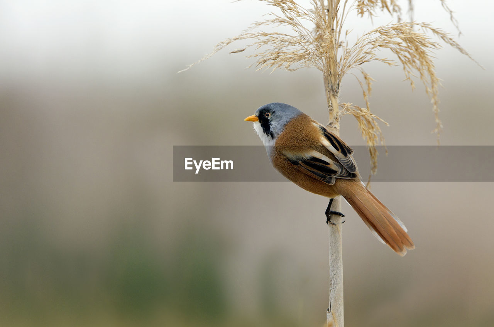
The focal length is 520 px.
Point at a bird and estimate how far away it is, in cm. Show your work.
Location: (324, 169)
Opposite edges: (259, 108), (411, 249)
Size in pixels = sqrt((411 - 259)^2 + (249 - 108)^2) = 207 px
Physical size: about 14.2 cm
Distance from the camera = focal length * physical size / size in pixels = 520 * 14.2 / 207 = 35.7 cm
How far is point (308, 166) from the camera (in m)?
0.356
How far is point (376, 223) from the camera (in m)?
0.326
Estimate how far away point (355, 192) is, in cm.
34.5
